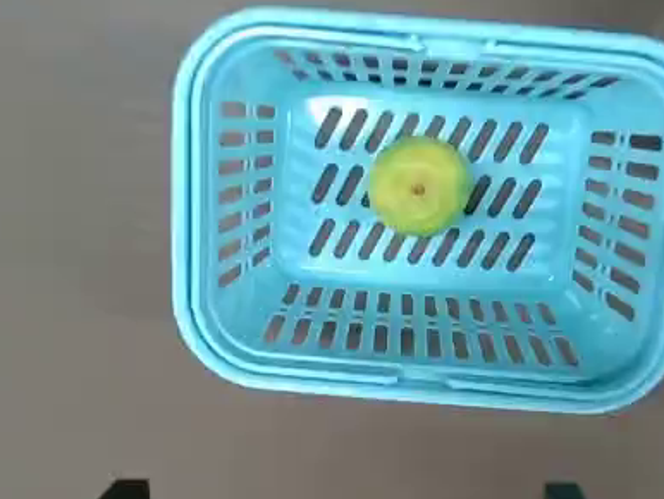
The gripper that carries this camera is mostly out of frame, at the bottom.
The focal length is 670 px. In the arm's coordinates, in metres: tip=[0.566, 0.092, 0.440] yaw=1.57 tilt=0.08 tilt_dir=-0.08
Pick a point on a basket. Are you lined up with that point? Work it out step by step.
Basket: at (434, 386)
Where the gripper would land: (388, 232)
Offset right in the picture ≈ 0.033 m
Offset up in the picture ≈ -0.077 m
Picture right, in the arm's axes = (cos(yaw), sin(yaw)) = (cos(1.57), sin(1.57)) = (0.001, 1.000)
Picture up, in the arm's axes = (-sin(yaw), cos(yaw)) = (-1.000, 0.001)
Move = offset right * picture right + offset up * picture up = 0.033 * (0.001, 1.000) + (-0.077) * (-1.000, 0.001) = (0.077, 0.033) m
Target = tip + move = (0.566, 0.092) + (0.077, 0.033) = (0.643, 0.125) m
Distance to move = sqrt(0.077^2 + 0.033^2) = 0.084 m
Lined up (within 0.02 m)? 0.084 >= 0.02, so no
